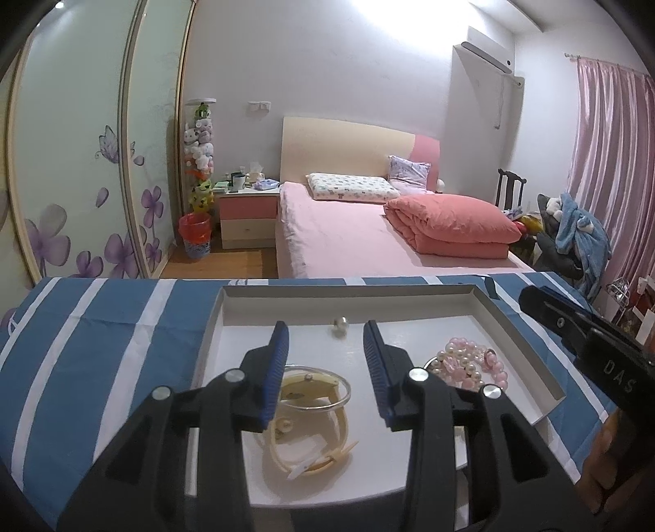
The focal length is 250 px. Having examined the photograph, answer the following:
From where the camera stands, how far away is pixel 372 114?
187.5 centimetres

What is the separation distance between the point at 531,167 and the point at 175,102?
11.511 feet

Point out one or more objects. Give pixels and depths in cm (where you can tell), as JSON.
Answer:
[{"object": "cream hair clip", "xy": [329, 460], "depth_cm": 12.3}, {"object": "nightstand", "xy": [248, 217], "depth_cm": 178.3}, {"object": "loose pearl earring", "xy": [340, 324], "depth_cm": 26.6}, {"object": "pink bed", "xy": [369, 237], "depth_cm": 125.2}, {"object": "clear bangle", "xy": [324, 389]}, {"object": "shallow white tray", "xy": [262, 295], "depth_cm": 25.9}]

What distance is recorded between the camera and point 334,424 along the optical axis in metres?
0.165

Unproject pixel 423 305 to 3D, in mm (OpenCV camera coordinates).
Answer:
(119, 47, 295)

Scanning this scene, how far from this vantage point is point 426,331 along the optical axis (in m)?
0.267

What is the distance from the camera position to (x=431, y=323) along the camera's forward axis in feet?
0.921

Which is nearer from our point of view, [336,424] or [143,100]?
[336,424]

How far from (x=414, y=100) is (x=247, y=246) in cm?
198.8

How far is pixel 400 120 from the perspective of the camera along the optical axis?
1.939 meters

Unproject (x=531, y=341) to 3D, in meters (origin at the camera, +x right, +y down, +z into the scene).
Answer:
(0.287, 0.105, 0.255)

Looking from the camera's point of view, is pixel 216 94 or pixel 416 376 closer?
pixel 416 376

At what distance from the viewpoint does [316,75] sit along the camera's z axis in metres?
1.620

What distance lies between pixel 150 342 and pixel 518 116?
3.549 m

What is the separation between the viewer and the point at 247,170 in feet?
6.280

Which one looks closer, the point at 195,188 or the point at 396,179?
the point at 195,188

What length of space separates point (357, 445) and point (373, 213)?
60.28 inches

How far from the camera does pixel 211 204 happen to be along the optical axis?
5.830ft
